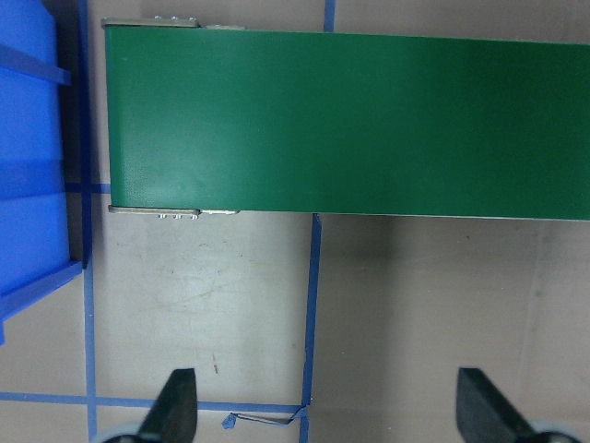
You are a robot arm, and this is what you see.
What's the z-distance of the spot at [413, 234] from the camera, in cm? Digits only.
45.2
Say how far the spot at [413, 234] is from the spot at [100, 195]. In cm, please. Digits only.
32.8
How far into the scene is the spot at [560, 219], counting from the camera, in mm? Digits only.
377
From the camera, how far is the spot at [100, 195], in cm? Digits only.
44.0
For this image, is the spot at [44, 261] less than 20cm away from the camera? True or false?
False.
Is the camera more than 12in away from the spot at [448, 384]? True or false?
True.
